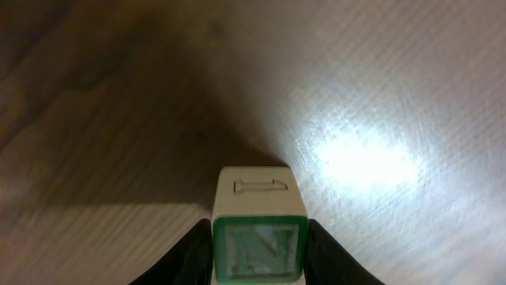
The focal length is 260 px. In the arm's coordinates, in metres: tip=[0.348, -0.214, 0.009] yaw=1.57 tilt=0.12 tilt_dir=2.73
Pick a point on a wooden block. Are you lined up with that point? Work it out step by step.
Wooden block: pixel (261, 214)
Where the gripper would land: (252, 233)
Offset right in the image: about 0.003 m
Offset up in the image: about 0.017 m
Image right, in the arm's axes = (cos(yaw), sin(yaw)) = (cos(1.57), sin(1.57)) = (0.001, 1.000)
Image up, in the arm's axes = (-sin(yaw), cos(yaw)) = (-1.000, 0.001)
Move = offset right * image right + offset up * image up = 0.003 * (0.001, 1.000) + 0.017 * (-1.000, 0.001) = (-0.017, 0.003) m
New position = tip + move = (0.348, -0.214) + (-0.017, 0.003) = (0.331, -0.211) m
Distance to move = sqrt((-0.017)^2 + 0.003^2) = 0.017 m
Lined up (within 0.02 m)? 0.017 < 0.02, so yes
